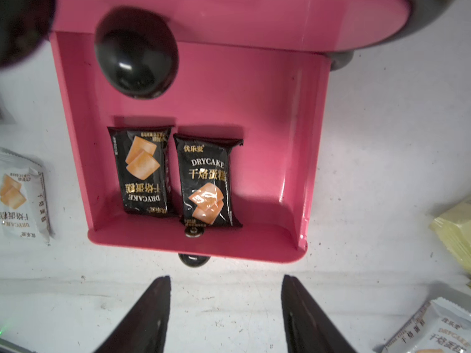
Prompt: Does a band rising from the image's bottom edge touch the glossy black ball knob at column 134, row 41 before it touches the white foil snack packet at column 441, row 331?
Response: no

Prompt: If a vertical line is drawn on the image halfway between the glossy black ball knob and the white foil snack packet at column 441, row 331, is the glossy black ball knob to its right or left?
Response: left

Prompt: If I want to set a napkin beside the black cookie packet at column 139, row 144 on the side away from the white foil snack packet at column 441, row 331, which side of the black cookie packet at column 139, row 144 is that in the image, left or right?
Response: left

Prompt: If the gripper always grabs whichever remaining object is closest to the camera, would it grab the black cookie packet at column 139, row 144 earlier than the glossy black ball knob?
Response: no

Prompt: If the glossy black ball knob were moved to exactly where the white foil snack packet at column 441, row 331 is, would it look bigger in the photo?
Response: no

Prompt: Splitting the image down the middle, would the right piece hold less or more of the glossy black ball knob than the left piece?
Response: less

